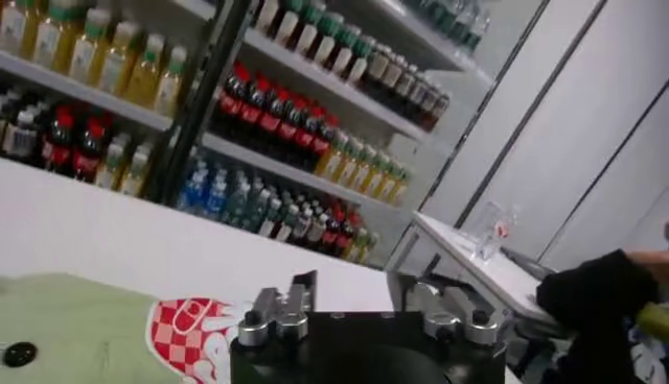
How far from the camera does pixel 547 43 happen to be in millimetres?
2267

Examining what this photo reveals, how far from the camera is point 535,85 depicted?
94.48 inches

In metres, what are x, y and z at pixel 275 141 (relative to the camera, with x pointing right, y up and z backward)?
(-0.216, 0.205, -1.258)

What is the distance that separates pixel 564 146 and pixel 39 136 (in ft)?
10.646

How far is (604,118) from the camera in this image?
2773 millimetres

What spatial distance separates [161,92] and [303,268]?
83.7cm

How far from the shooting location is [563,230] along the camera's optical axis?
314.9 centimetres

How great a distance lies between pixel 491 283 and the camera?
1.045 metres

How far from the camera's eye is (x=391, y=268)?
141.4 centimetres

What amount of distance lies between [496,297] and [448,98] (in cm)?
85.4

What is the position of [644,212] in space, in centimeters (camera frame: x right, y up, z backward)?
(309.5, -14.6, -341.4)

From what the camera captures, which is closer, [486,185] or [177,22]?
[177,22]

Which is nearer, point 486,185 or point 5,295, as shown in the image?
point 5,295

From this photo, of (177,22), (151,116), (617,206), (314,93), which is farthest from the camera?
(617,206)

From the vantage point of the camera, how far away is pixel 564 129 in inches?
105.95

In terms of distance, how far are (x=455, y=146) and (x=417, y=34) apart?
1.544 ft

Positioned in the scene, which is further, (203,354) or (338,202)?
(338,202)

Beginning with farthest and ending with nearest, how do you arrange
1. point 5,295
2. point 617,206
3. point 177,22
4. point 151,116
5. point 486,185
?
point 617,206
point 486,185
point 177,22
point 151,116
point 5,295

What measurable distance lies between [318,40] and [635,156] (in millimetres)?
3295

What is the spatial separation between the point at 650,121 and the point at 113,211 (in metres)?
3.958

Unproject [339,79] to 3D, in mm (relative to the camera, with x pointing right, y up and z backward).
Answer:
(16, 437, -1277)

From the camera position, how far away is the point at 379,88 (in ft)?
4.455

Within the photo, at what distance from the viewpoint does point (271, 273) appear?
45.3 cm
